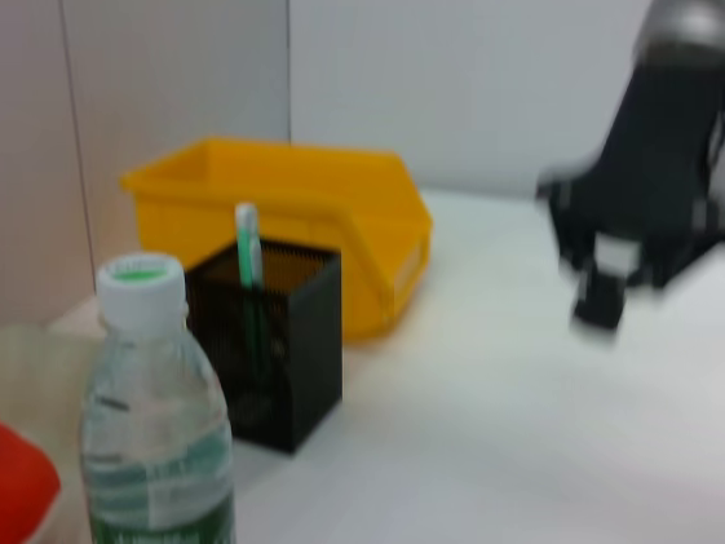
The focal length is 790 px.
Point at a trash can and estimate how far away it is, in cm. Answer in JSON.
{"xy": [325, 202], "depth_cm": 54.5}
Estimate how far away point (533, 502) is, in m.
0.426
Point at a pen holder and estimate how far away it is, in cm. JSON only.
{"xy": [273, 337], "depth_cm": 44.1}
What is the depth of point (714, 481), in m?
0.439
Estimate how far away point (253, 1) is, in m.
0.882
